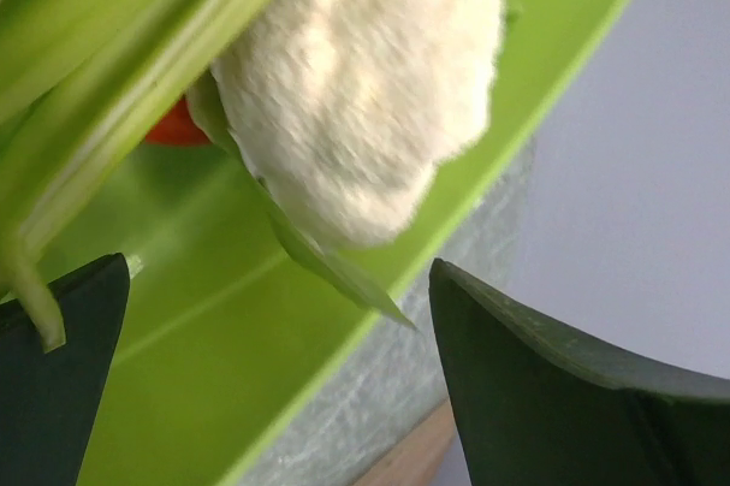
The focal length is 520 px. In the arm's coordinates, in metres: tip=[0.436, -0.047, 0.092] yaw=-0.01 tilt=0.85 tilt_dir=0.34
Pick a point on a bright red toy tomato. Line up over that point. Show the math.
Bright red toy tomato: at (173, 132)
Where the gripper would land: (149, 179)
Offset right in the image ≈ 0.002 m
Offset up in the image ≈ 0.025 m
Image right, in the arm's axes = (cos(yaw), sin(yaw)) = (cos(-0.01), sin(-0.01)) = (1.000, -0.010)
Image up, in the arm's axes = (-sin(yaw), cos(yaw)) = (0.010, 1.000)
Move = offset right × image right + offset up × image up = 0.002 × (1.000, -0.010) + 0.025 × (0.010, 1.000) = (0.002, 0.025) m
Goal = tip + move = (0.436, -0.047) + (0.002, 0.025) = (0.438, -0.022) m
Distance to move = √(0.002² + 0.025²) = 0.025 m
Lined up before the move (within 0.02 m)? 0.025 ≥ 0.02, so no
